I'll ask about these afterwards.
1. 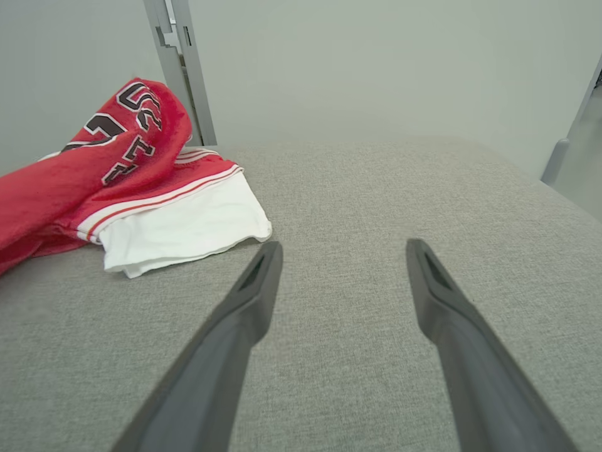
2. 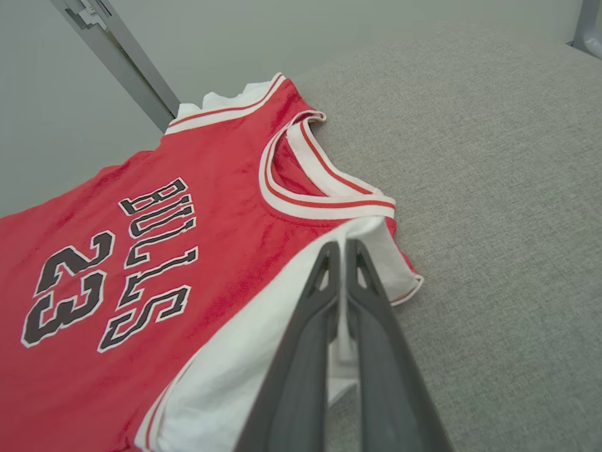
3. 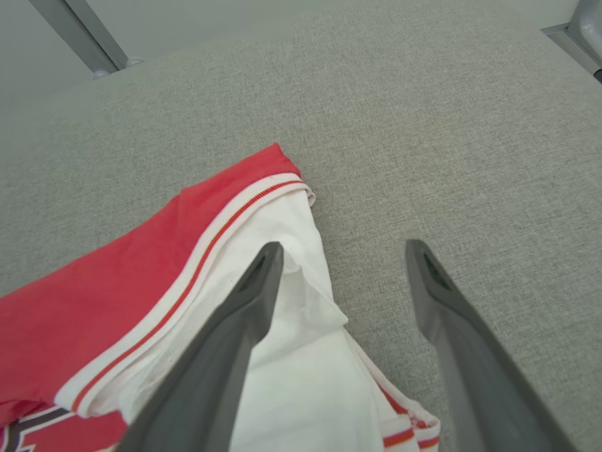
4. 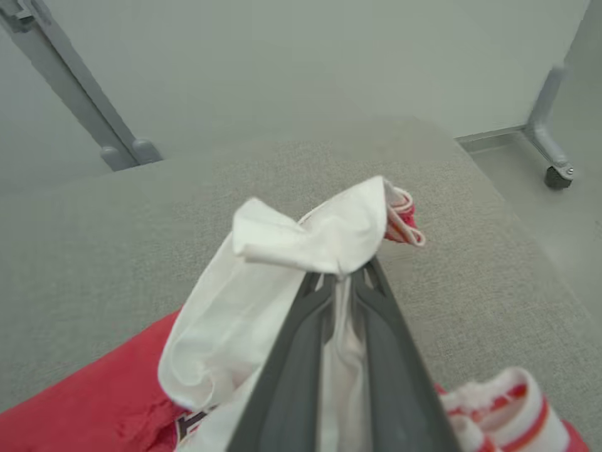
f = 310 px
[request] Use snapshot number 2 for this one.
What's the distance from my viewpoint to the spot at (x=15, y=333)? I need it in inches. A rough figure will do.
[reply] 10in
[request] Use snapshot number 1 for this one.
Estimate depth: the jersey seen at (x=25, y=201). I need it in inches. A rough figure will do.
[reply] 9in
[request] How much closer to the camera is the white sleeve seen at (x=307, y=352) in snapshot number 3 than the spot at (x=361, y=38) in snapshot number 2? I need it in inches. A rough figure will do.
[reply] 20in
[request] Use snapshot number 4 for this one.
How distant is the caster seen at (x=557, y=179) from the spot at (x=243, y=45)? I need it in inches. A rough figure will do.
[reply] 31in
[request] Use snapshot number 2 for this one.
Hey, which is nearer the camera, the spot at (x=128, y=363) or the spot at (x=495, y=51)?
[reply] The spot at (x=128, y=363)
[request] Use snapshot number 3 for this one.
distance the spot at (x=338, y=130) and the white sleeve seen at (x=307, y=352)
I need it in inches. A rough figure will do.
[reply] 6in
